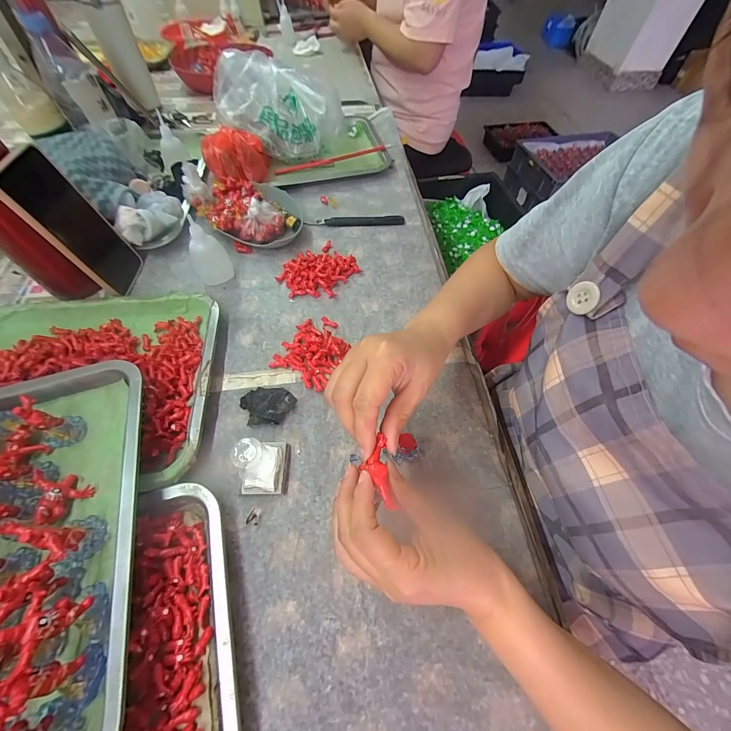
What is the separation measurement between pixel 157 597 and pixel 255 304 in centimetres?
32.1

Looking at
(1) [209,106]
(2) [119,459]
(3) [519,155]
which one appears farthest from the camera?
(3) [519,155]

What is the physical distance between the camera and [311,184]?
1.844 feet

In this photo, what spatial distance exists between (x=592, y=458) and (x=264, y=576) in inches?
10.98

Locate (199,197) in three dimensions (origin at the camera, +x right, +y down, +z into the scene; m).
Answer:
(-0.259, -0.262, 0.504)

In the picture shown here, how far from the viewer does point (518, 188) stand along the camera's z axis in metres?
1.609

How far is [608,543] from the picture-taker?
0.223 m

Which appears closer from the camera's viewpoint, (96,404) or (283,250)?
(96,404)

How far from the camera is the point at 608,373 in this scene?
0.217m

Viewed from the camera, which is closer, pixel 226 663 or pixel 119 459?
pixel 226 663

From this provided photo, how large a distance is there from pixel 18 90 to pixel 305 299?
19.94 inches

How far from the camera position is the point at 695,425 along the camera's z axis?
180 millimetres

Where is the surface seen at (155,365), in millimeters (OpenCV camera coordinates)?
(-235, 0, 363)

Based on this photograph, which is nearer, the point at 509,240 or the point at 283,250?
the point at 509,240

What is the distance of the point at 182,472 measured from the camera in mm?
304

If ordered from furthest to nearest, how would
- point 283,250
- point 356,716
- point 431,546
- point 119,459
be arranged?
point 283,250 → point 119,459 → point 356,716 → point 431,546

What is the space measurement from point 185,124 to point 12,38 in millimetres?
241

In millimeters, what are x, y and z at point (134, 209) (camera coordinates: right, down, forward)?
(-309, -209, 434)

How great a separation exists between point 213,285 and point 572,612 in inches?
23.02

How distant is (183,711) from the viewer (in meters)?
0.228

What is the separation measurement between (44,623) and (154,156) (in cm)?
62.6

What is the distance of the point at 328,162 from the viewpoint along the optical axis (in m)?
0.594

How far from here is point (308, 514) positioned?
30.3cm
